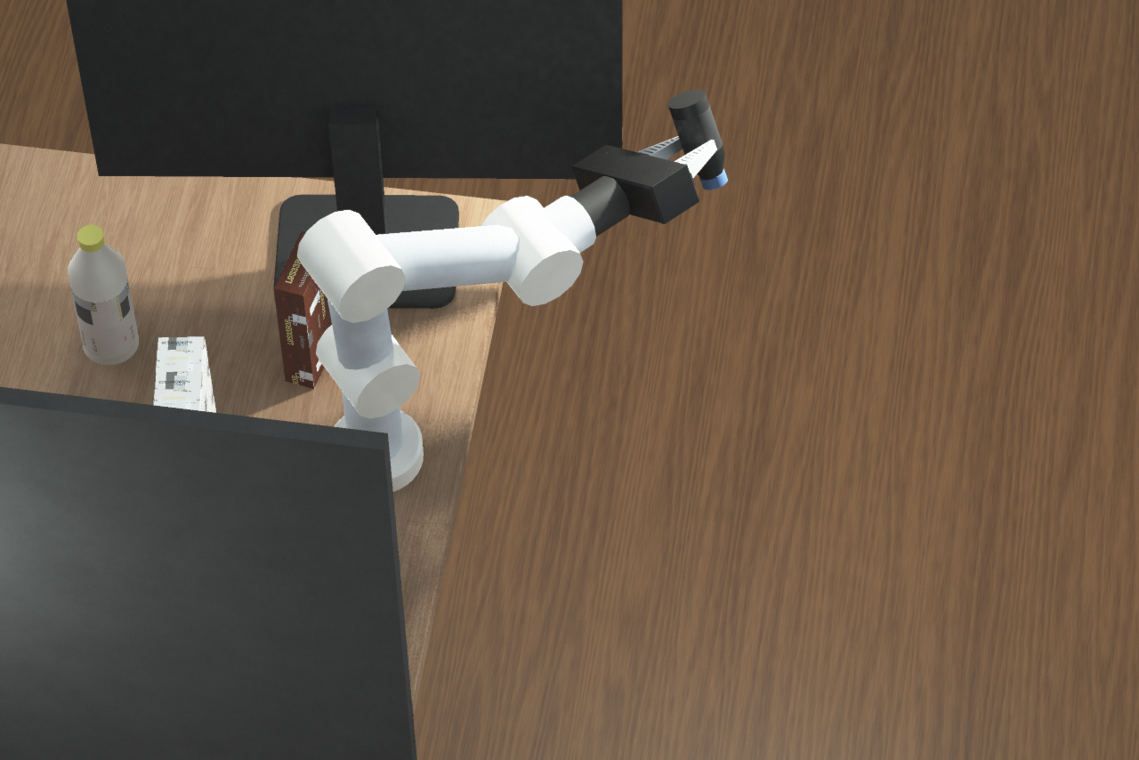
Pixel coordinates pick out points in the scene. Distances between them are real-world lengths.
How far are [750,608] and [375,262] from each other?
1440mm

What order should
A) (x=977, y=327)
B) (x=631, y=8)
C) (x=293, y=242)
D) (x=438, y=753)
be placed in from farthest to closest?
1. (x=631, y=8)
2. (x=977, y=327)
3. (x=438, y=753)
4. (x=293, y=242)

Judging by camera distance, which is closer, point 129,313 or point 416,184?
point 129,313

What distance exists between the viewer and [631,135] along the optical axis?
18.472 feet

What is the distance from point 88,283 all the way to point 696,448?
4.507 feet

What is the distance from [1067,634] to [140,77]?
5.598 ft

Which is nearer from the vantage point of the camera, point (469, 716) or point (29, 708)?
point (29, 708)

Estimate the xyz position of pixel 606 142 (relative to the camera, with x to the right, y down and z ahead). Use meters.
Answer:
(0.043, -0.277, 4.174)

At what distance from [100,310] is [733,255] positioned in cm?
154.0

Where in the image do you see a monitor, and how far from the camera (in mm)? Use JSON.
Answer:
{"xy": [351, 97], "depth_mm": 4116}

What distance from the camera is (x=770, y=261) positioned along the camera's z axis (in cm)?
548.1

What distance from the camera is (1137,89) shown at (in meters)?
5.675

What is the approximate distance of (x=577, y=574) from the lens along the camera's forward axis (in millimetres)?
5151

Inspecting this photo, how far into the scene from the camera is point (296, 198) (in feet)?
14.425

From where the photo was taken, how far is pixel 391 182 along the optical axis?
18.305 feet

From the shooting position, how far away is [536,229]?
12.942 feet

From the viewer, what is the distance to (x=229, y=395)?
13.896 ft

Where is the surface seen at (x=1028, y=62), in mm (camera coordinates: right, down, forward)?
(732, -506, 5710)

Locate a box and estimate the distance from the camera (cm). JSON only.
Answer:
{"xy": [300, 320], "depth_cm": 413.4}
